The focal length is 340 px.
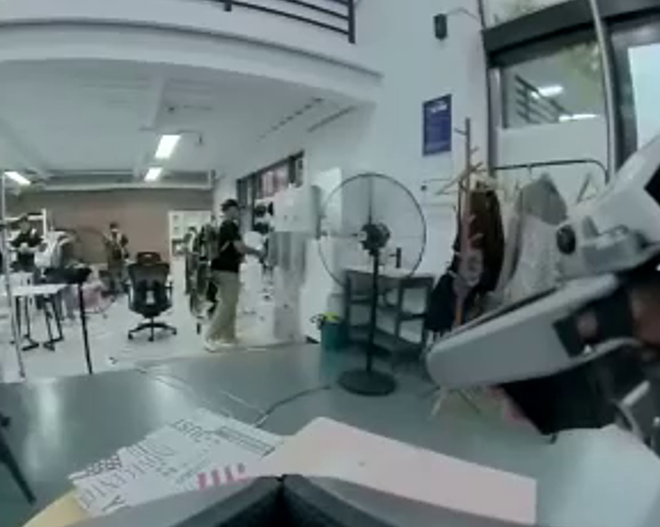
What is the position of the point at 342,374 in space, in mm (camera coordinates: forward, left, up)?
(2434, -103, -806)

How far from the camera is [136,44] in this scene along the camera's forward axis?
6.856 feet

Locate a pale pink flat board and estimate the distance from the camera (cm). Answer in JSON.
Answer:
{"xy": [422, 475], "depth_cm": 38.0}

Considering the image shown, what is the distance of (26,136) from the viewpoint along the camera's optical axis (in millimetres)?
3376

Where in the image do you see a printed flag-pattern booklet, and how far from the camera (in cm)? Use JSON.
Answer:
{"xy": [159, 461], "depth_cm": 37.1}

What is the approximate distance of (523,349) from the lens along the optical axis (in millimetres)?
154

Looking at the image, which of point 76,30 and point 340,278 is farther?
point 340,278

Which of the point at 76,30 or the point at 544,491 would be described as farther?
the point at 76,30

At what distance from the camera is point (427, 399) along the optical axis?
2146mm

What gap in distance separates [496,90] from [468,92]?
323mm

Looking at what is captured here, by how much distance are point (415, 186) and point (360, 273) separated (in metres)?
0.875

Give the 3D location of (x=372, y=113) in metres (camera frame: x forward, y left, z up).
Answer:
(3.368, -0.436, 1.485)

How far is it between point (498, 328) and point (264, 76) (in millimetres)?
3049

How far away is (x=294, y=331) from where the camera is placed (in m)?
3.729

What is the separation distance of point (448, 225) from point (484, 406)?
1351mm

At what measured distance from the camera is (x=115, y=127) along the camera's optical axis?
3792 millimetres

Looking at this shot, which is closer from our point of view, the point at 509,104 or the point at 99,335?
the point at 509,104

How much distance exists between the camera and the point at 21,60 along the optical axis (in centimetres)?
167.0

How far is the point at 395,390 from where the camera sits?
2260mm
